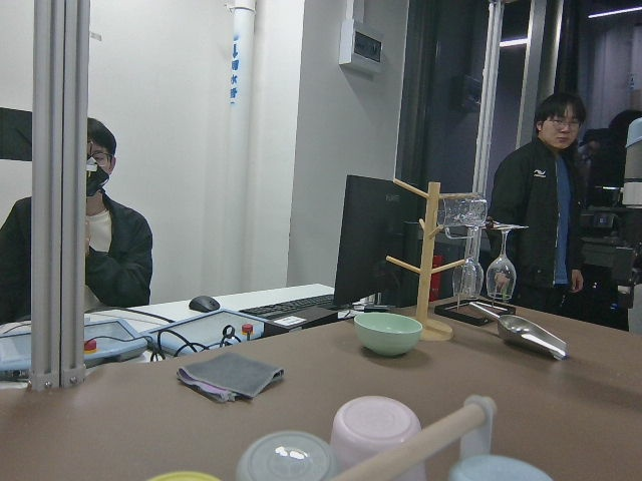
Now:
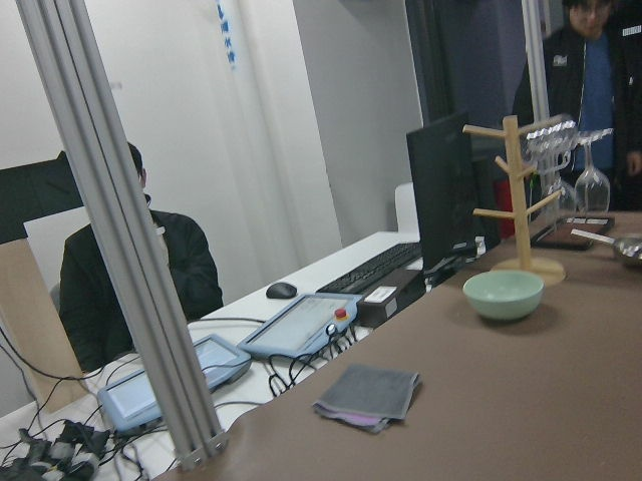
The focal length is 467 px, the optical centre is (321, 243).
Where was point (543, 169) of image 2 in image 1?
[454, 236]
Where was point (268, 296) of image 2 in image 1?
[190, 305]
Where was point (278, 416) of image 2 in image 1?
[140, 373]
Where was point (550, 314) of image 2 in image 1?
[422, 358]
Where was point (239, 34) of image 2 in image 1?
[246, 75]
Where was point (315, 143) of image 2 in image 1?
[286, 192]
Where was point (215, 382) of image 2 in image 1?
[103, 353]
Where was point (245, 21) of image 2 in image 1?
[255, 69]
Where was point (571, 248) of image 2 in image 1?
[468, 320]
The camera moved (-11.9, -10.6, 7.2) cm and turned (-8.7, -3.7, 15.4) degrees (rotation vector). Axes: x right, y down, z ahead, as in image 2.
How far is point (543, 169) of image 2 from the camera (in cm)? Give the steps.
Match in image 1: (454, 236)
Lens distortion: small
Without the rotation = (454, 236) rotated by (8.7, 3.7, -15.4) degrees = (473, 123)
Shift in x = 473 - 543 = -70 px
Pixels from centre = 473 - 321 = 152 px
Depth = (focal length × move right - pixels from centre × move ahead) / shift = (467 × (-11.9) - 152 × 7.2) / (-70) = (-5557.3 - 1094.4) / (-70) = -6651.7 / (-70) = 95.0 cm
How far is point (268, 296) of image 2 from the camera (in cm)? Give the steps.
Match in image 1: (190, 305)
Lens distortion: small
Without the rotation = (190, 305) rotated by (8.7, 3.7, -15.4) degrees = (234, 262)
Shift in x = 234 - 268 = -34 px
Pixels from centre = 234 - 321 = -87 px
Depth = (focal length × move right - pixels from centre × move ahead) / shift = (467 × (-11.9) - (-87) × 7.2) / (-34) = (-5557.3 - (-626.4)) / (-34) = -4930.9 / (-34) = 145.0 cm
